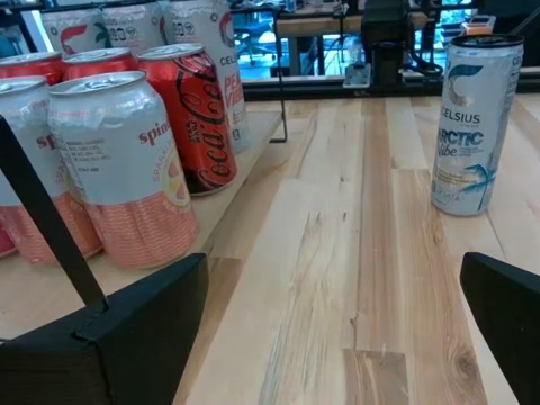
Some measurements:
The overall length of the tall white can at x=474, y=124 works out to 166 mm.
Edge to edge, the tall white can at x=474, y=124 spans 57 mm.
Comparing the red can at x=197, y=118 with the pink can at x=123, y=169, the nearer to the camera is the pink can.
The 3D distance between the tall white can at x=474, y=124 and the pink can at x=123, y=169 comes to 279 mm.
